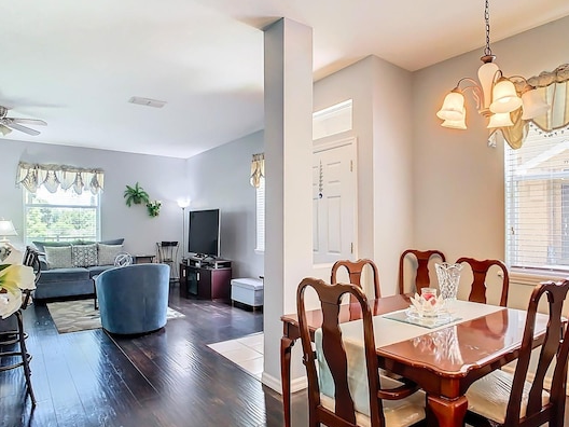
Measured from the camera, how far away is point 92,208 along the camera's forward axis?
7.80m

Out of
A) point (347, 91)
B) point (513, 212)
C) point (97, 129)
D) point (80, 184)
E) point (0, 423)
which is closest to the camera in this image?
point (0, 423)

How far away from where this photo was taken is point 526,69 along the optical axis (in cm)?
301

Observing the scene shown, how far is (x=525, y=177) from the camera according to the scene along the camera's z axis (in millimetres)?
3009

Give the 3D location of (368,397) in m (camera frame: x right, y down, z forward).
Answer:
(0.34, 0.75, 1.53)

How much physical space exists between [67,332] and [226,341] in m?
1.95

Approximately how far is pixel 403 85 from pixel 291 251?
83.0 inches

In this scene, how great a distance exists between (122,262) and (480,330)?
6.29m

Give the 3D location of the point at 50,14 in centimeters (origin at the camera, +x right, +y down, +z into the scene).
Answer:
(-173, -147, 300)

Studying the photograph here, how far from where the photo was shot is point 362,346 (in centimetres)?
160

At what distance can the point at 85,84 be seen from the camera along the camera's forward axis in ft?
14.4

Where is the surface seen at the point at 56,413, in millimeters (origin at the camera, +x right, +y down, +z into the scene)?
(-1523, 1343, 2642)

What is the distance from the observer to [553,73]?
9.17 ft

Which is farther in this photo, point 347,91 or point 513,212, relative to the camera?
point 347,91

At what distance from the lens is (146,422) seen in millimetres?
2498

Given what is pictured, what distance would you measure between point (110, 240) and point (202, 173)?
223cm

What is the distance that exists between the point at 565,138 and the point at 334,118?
216 centimetres

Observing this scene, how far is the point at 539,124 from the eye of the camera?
2.84m

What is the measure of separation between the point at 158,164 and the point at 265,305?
243 inches

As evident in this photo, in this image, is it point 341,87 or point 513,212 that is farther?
point 341,87

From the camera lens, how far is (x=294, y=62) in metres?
3.07

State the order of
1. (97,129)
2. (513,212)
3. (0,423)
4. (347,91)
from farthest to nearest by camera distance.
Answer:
(97,129), (347,91), (513,212), (0,423)
